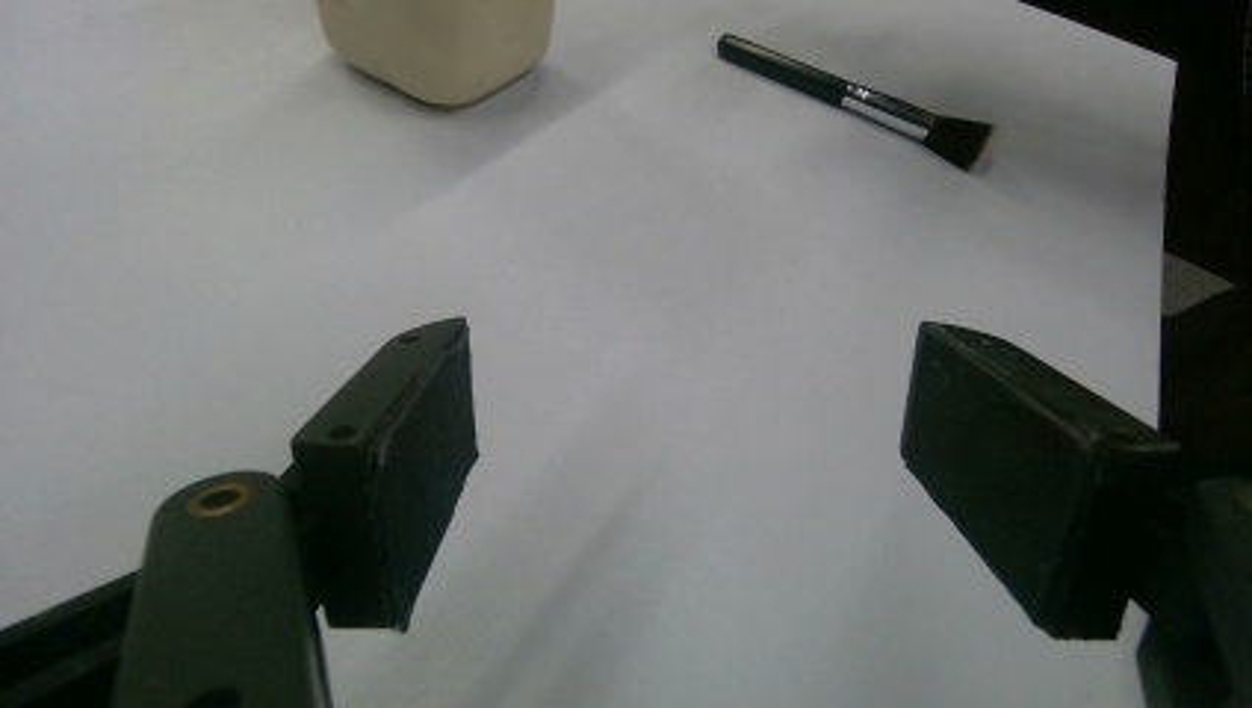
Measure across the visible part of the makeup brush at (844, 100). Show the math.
True span: about 13.9 cm
Edges: (722, 58), (984, 150)
Apparent span = sqrt((984 - 722)^2 + (150 - 58)^2) = 278 px
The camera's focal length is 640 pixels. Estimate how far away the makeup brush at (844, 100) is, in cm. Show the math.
Distance from the camera = focal length * true span / apparent span = 640 * 13.9 / 278 = 32.0 cm
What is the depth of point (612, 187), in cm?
25.9
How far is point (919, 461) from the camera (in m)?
0.10
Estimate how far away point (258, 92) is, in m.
0.26
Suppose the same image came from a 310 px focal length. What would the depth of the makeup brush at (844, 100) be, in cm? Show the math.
Distance from the camera = focal length * true span / apparent span = 310 * 13.9 / 278 = 15.5 cm
